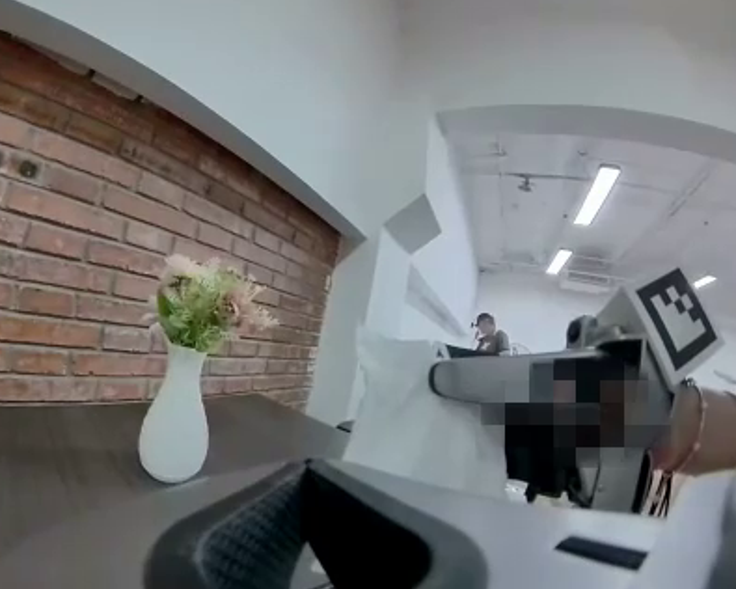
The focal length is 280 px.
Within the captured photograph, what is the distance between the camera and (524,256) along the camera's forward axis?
4.640 metres

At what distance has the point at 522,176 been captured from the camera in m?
2.876

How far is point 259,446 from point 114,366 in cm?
35.8

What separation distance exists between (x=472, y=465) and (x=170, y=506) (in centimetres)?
34.3

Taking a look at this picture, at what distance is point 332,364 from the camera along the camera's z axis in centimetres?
108.8

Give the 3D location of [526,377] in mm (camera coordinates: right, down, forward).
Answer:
(93, 45, 154)

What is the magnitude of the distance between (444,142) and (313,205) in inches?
35.97

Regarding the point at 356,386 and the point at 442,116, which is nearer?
the point at 356,386

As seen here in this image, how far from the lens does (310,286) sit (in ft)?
3.427

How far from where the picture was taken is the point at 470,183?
3.234 m

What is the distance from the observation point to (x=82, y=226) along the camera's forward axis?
0.354 meters

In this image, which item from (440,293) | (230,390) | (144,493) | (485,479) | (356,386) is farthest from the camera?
(440,293)

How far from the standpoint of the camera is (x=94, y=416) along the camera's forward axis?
328 mm

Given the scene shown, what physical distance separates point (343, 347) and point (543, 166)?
2886mm

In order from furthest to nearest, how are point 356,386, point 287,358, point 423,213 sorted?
1. point 423,213
2. point 356,386
3. point 287,358

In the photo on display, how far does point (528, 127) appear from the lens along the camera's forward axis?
47.99 inches

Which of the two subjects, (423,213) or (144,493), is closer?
(144,493)

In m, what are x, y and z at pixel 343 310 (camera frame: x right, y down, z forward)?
(-0.095, 0.063, 1.128)

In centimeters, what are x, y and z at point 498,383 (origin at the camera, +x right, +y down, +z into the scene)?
(7.8, 5.0, 15.9)

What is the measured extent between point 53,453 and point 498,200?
4.054 m

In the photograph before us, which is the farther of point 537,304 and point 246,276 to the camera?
point 537,304

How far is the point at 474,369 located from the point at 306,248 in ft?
2.983

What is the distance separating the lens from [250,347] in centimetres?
78.7
